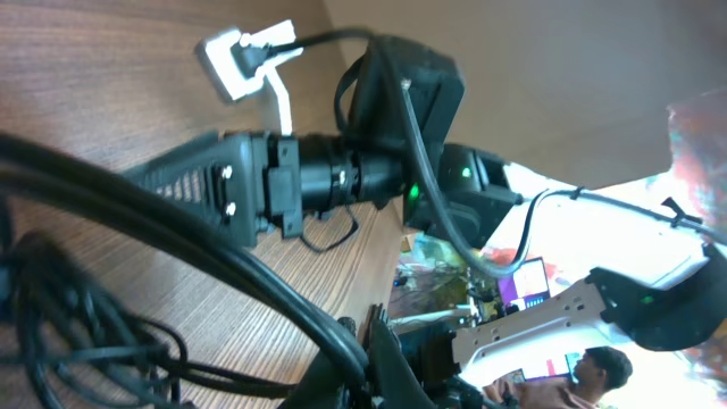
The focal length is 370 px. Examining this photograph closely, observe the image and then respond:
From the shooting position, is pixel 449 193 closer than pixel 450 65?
No

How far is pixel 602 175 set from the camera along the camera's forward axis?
84.1 cm

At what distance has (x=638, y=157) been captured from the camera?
0.806 meters

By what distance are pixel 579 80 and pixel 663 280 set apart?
60.2 cm

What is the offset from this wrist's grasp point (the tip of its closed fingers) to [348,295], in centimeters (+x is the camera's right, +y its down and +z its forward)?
(-2.4, 10.9, 48.8)

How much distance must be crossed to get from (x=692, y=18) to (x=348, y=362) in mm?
971

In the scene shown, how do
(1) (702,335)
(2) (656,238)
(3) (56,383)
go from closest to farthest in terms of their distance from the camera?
1. (3) (56,383)
2. (2) (656,238)
3. (1) (702,335)

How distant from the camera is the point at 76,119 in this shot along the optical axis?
24.2 centimetres

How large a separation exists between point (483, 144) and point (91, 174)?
894mm

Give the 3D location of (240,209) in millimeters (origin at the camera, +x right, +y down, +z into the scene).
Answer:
(-69, 2, 205)

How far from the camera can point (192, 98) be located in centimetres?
35.2

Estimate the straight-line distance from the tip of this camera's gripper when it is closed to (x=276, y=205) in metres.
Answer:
0.132

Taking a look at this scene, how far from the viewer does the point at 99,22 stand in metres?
0.276

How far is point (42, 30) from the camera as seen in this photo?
9.30 inches

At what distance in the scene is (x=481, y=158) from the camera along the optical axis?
29.3cm

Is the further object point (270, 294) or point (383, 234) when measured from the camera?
point (383, 234)

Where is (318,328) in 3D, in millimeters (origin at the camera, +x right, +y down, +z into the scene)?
(-9, 24, 70)

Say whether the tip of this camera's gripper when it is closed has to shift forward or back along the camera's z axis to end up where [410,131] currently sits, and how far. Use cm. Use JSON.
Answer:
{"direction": "forward", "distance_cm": 12.8}

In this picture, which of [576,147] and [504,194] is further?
[576,147]

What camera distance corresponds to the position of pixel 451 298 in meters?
2.366

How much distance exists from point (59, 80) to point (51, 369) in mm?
178

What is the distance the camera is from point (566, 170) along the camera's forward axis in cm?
85.8

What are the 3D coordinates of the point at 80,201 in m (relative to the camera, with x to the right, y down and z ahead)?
(-0.051, -0.001, 0.065)

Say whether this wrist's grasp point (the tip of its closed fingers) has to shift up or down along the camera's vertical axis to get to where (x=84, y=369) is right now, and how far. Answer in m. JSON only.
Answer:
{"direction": "down", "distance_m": 0.062}

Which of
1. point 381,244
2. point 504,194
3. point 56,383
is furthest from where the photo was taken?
point 381,244

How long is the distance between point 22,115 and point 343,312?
0.438m

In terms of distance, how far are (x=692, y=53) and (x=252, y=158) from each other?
0.914 meters
